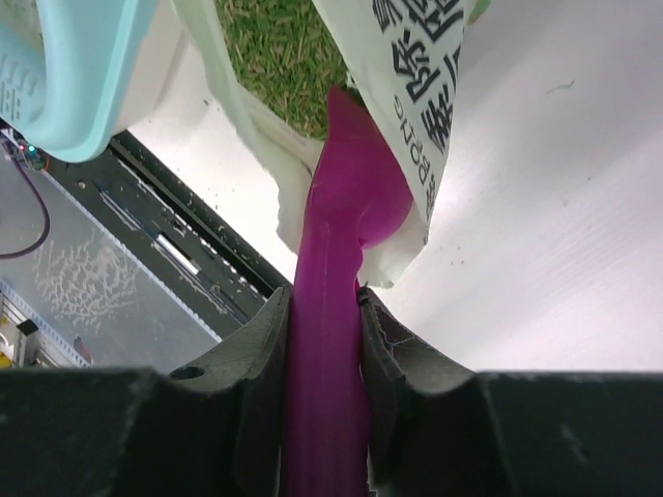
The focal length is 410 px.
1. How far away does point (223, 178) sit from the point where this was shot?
Roughly 439 mm from the viewpoint.
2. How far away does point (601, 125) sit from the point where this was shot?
Roughly 274 mm from the viewpoint.
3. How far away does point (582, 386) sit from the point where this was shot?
Roughly 34 mm from the viewpoint.
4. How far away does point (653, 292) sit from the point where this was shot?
Roughly 304 mm from the viewpoint.
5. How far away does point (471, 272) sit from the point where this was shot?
Roughly 360 mm from the viewpoint.
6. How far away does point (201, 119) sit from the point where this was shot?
Roughly 417 mm from the viewpoint.
